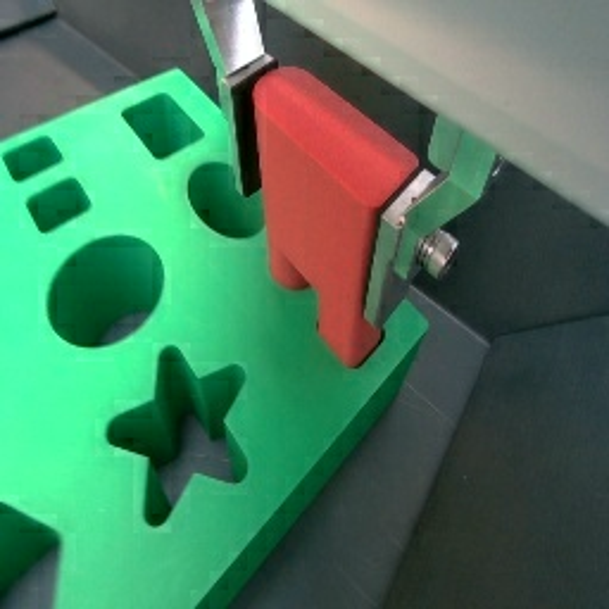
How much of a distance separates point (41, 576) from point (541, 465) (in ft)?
0.757

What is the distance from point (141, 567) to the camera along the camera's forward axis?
5.05 inches

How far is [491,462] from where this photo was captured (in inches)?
7.26

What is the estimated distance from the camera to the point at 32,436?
0.148 metres

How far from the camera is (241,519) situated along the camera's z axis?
13.9 centimetres

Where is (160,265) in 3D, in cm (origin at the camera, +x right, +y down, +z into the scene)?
(-7.4, -1.6, 20.0)

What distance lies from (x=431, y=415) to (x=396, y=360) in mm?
65

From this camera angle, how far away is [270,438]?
0.507 ft

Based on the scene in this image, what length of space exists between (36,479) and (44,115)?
0.945ft

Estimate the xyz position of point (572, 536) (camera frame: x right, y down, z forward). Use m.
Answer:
(0.106, 0.067, 0.142)

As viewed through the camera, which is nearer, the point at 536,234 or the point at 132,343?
the point at 132,343

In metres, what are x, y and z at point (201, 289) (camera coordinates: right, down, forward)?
(-0.049, -0.006, 0.190)

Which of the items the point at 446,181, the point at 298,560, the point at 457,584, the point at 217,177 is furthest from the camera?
the point at 217,177

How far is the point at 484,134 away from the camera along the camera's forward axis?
7.4 cm

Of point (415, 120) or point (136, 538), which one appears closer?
point (136, 538)

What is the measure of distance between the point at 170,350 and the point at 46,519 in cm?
6.7

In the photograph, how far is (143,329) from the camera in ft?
0.579

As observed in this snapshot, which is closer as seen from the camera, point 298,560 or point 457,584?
point 457,584

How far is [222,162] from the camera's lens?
0.784 feet

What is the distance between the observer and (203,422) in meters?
0.199

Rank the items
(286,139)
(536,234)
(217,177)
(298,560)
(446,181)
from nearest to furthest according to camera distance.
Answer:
1. (446,181)
2. (286,139)
3. (298,560)
4. (536,234)
5. (217,177)

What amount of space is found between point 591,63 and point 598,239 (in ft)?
0.578

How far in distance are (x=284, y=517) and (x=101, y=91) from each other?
0.346m
